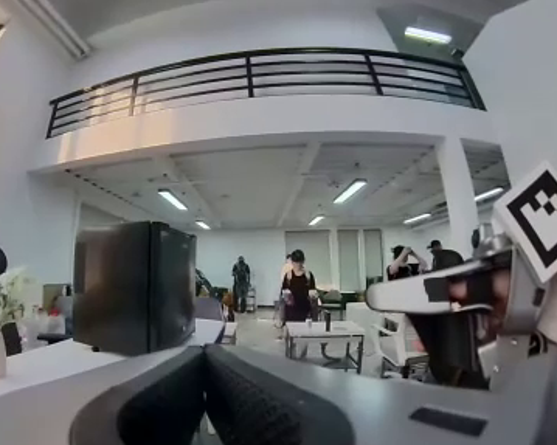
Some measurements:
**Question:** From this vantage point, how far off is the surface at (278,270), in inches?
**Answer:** Its depth is about 241.2 in.

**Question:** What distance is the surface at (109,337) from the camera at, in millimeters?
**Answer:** I'd estimate 616 mm.

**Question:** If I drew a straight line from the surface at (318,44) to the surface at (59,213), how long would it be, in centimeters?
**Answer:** That's roughly 465.4 cm.

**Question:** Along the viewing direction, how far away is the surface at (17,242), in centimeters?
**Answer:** Depth: 183.2 cm.

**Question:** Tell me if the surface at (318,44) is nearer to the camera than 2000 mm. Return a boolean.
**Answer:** false

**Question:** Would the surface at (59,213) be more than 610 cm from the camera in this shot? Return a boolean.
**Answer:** false

